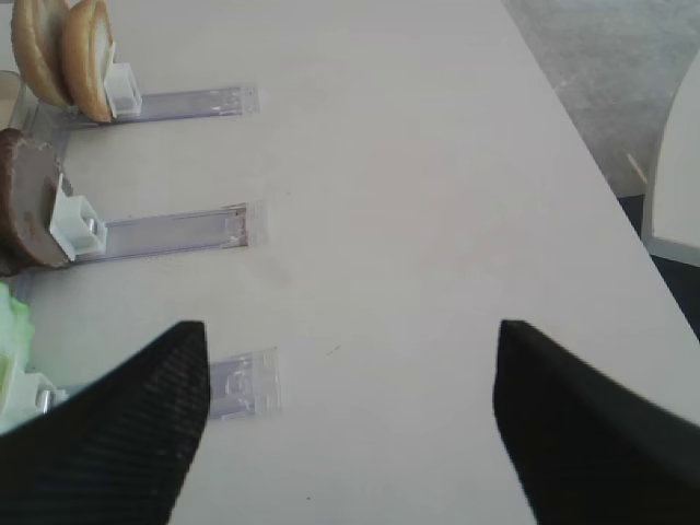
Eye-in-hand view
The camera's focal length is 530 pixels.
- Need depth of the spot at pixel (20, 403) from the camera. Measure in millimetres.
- Estimated at 234mm.
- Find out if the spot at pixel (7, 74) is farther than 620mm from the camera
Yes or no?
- no
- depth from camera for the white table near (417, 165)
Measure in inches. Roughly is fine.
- The white table near (417, 165) sits about 15in away.
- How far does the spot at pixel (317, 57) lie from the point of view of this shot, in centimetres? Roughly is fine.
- Approximately 45cm.
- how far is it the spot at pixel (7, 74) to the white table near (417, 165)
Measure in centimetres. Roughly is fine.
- Somewhere around 29cm.
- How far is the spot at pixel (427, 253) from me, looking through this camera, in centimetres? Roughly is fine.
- Estimated at 34cm.
